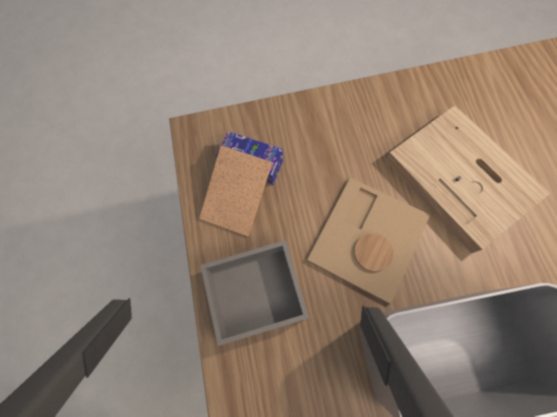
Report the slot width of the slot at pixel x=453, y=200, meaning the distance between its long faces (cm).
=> 2.0 centimetres
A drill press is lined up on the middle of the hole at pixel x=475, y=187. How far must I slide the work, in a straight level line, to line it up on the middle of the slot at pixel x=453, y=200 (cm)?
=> 3.9 centimetres
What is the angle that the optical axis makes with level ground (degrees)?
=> 72 deg
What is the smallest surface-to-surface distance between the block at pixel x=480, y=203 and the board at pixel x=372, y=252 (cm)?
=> 1.0 centimetres
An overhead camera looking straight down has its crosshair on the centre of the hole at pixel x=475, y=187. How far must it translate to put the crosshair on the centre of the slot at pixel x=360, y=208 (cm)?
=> 15.8 centimetres
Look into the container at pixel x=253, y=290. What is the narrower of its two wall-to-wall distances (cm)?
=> 9.1 centimetres
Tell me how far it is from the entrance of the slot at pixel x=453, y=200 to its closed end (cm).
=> 0.5 centimetres
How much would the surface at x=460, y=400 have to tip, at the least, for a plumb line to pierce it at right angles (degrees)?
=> 89 deg
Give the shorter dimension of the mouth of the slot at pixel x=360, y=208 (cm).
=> 2.8 centimetres
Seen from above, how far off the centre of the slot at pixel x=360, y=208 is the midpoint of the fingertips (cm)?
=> 19.1 centimetres
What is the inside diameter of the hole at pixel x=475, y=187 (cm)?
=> 2.0 centimetres
